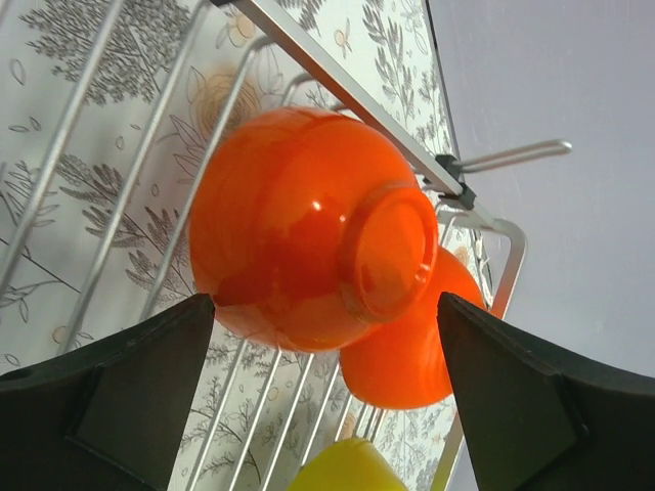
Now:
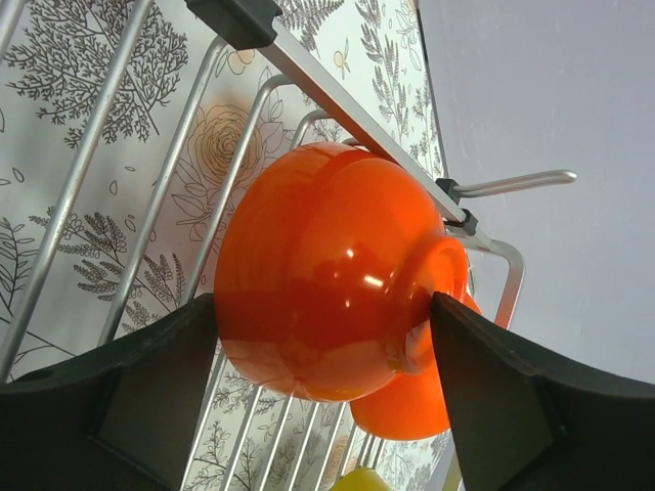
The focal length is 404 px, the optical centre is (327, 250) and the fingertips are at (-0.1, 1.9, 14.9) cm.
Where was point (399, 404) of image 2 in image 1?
[385, 364]
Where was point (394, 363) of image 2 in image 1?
[355, 310]
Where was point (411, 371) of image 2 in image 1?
[377, 319]
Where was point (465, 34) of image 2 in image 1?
[471, 18]
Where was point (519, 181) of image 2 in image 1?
[515, 154]
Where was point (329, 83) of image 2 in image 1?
[306, 41]
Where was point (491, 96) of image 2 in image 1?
[500, 80]
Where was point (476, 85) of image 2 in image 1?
[484, 69]
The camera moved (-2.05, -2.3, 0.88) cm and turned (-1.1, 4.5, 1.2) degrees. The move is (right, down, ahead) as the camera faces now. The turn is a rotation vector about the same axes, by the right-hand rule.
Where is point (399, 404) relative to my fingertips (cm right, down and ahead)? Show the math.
Same point in image 1: (385, 364)
Lens distortion: small
Without the rotation = (385, 364) rotated by (1.1, -4.5, -1.2) degrees = (355, 354)
Shift in y = 354 - 404 = -50 px
Pixels from centre = 354 - 250 = 104 px
Depth = (focal length * move down - pixels from centre * move ahead) / shift = (404 * (-2.3) - 104 * 0.88) / (-50) = (-929.2 - 91.52) / (-50) = -1020.72 / (-50) = 20.4 cm
Right of the camera = (x - centre x) * depth / focal length = (399 - 327) * 20.4 / 404 = 3.6 cm
Down from the camera = (y - centre y) * depth / focal length = (404 - 250) * 20.4 / 404 = 7.8 cm
Offset = (right, down, depth) - fingertips = (3.6, 7.8, 20.4) - (-0.1, 1.9, 14.9) = (3.7, 5.9, 5.5) cm
Is that point where the fingertips would close? no
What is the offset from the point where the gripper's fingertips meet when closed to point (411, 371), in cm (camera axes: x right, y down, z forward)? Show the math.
Same point in image 1: (377, 319)
Lens distortion: small
Without the rotation = (377, 319) rotated by (1.1, -4.5, -1.2) degrees = (346, 310)
Shift in x = 346 - 411 = -65 px
Pixels from centre = 346 - 327 = 19 px
Depth = (focal length * move right - pixels from centre * move ahead) / shift = (404 * (-2.05) - 19 * 0.88) / (-65) = (-828.2 - 16.72) / (-65) = -844.92 / (-65) = 13.0 cm
Right of the camera = (x - centre x) * depth / focal length = (411 - 327) * 13.0 / 404 = 2.7 cm
Down from the camera = (y - centre y) * depth / focal length = (371 - 250) * 13.0 / 404 = 3.9 cm
Offset = (right, down, depth) - fingertips = (2.7, 3.9, 13.0) - (-0.1, 1.9, 14.9) = (2.8, 2.0, -1.9) cm
Is that point where the fingertips would close? maybe
